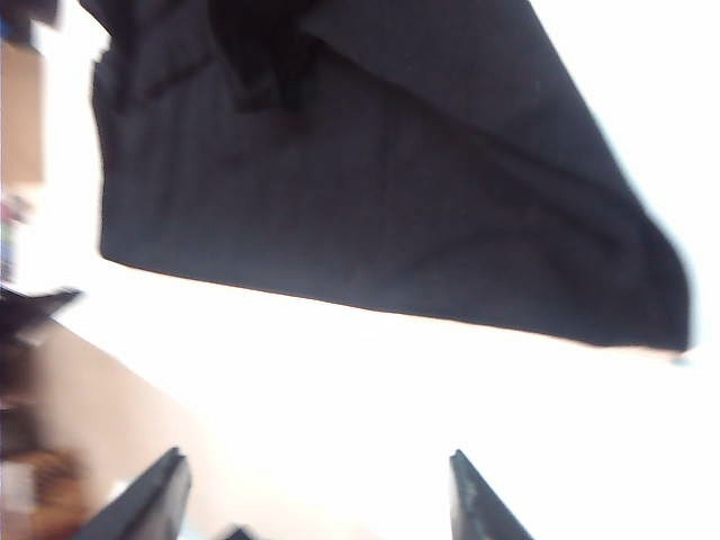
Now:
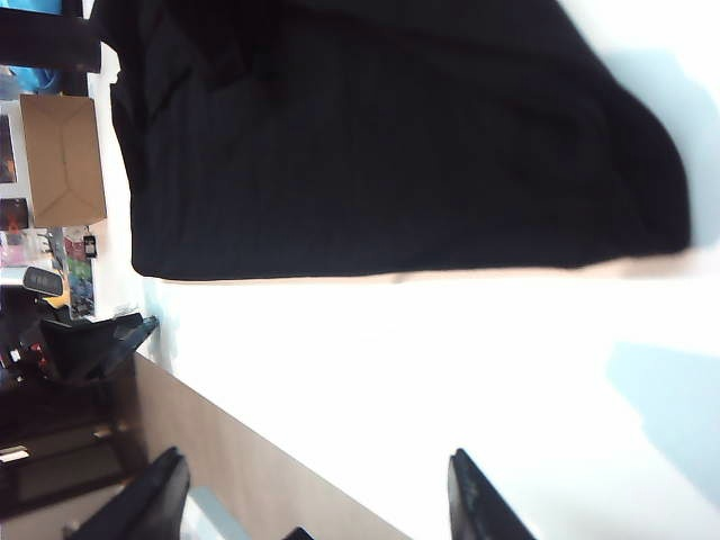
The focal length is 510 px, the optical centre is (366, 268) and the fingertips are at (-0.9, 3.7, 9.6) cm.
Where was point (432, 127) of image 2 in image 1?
[470, 200]
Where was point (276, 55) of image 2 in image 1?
[305, 87]
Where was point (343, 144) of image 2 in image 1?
[372, 189]
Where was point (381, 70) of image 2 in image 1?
[423, 136]
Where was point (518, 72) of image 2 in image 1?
[560, 182]
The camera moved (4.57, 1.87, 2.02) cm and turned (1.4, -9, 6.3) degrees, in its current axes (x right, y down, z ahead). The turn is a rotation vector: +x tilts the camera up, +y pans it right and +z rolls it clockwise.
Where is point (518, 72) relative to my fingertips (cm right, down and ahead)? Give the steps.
In image 1: (560, 182)
Lens distortion: small
Corrected for the turn = (560, 182) rotated by (-1.4, 9, -6.3) degrees = (646, 162)
Parallax in x = 646 - 518 = 128 px
Pixels from centre = 646 - 366 = 280 px
Depth = (focal length · move right - pixels from centre · move ahead) / parallax = (510 · 4.57 - 280 · 2.02) / 128 = (2330.7 - 565.6) / 128 = 1765.1 / 128 = 13.8 cm
Right of the camera = (x - centre x) · depth / focal length = (518 - 366) · 13.8 / 510 = 4.1 cm
Down from the camera = (y - centre y) · depth / focal length = (72 - 268) · 13.8 / 510 = -5.3 cm
From the fingertips = (right, down, depth) - fingertips = (4.1, -5.3, 13.8) - (-0.9, 3.7, 9.6) = (5.0, -9.0, 4.2) cm
If I closed now, would that point be between the fingertips? no
